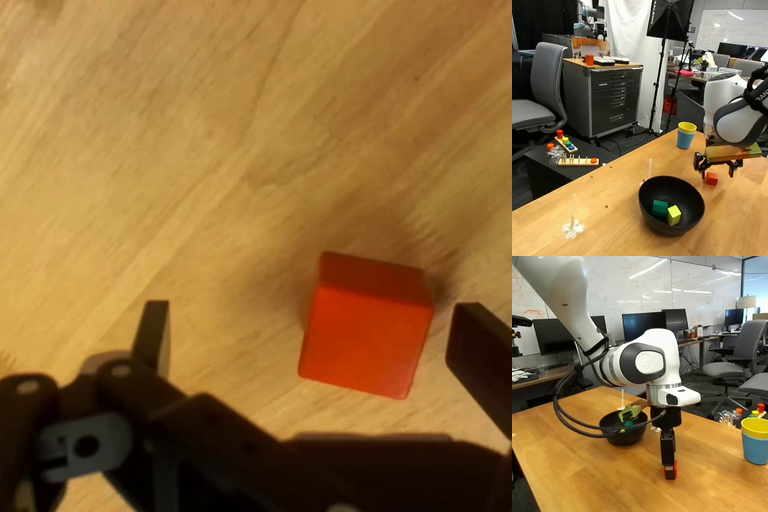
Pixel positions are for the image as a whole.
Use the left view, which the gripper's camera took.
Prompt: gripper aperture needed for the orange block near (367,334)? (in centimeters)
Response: Probably around 3.3 cm.

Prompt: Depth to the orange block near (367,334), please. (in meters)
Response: The depth is 0.151 m.

